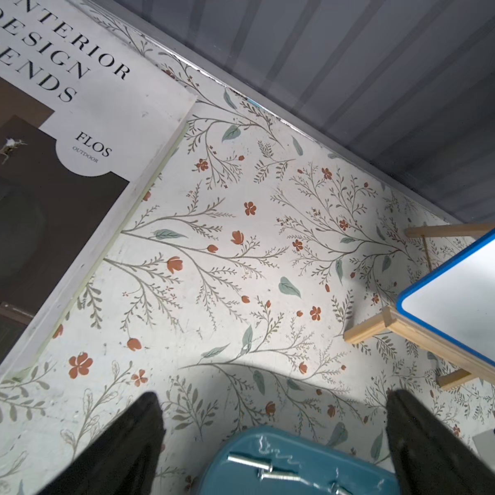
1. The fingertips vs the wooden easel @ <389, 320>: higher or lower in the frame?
lower
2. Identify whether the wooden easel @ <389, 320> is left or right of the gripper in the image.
right
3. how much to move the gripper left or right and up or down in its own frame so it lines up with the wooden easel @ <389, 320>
right: 115 mm, then down: 95 mm
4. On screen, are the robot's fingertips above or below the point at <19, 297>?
below
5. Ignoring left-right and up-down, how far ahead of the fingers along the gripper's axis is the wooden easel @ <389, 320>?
150 mm
